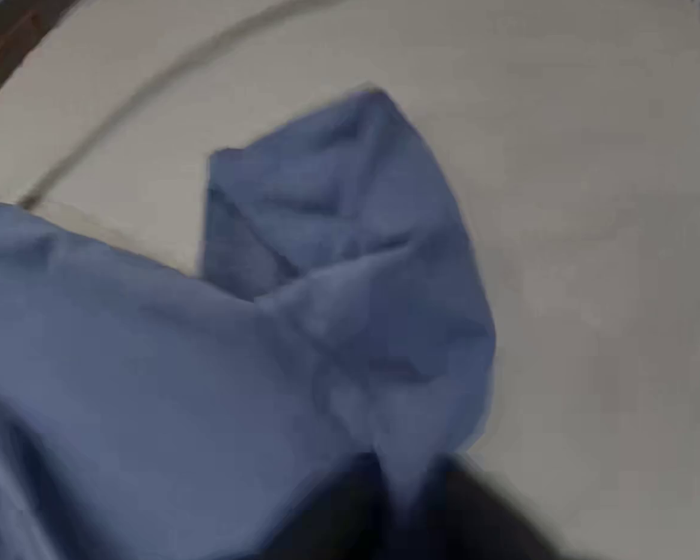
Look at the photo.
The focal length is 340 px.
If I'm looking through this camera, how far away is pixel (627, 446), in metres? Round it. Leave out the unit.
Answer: 0.09
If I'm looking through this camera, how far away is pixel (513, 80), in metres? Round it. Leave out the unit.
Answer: 0.16
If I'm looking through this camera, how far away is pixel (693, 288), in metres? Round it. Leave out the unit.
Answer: 0.10
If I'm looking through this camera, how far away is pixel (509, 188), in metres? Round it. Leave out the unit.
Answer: 0.13
